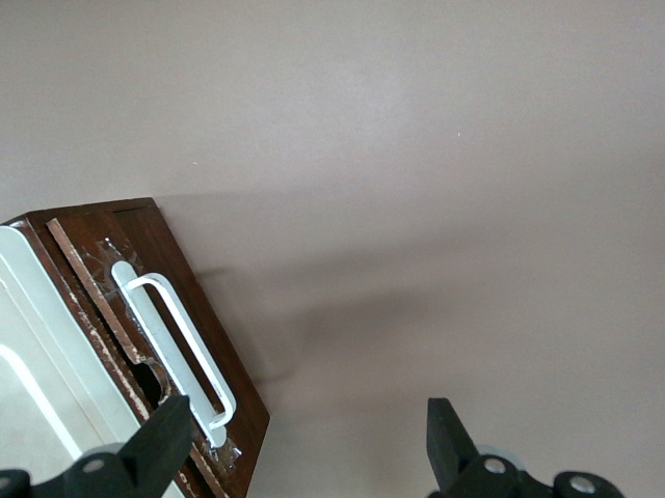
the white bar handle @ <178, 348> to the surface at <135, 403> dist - 2.9 inches
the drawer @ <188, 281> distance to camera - 21.0 inches
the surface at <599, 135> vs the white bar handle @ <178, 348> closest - The white bar handle @ <178, 348>
